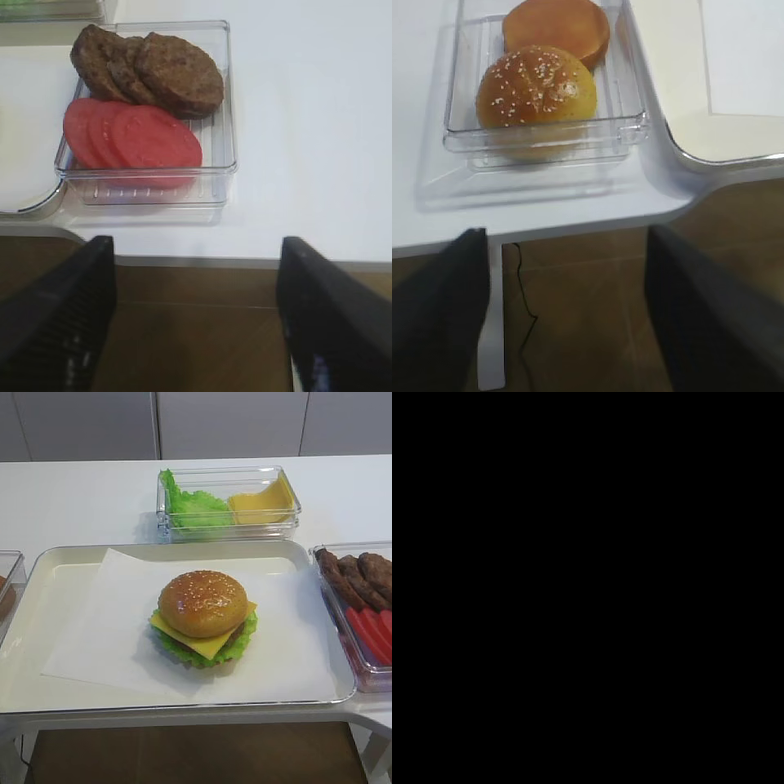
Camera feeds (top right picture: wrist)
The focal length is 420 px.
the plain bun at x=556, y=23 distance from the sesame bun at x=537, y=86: 3 inches.
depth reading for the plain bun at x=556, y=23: 14 inches.
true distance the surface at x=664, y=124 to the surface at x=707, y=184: 2 inches.
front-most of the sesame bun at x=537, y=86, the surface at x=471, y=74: The sesame bun at x=537, y=86.
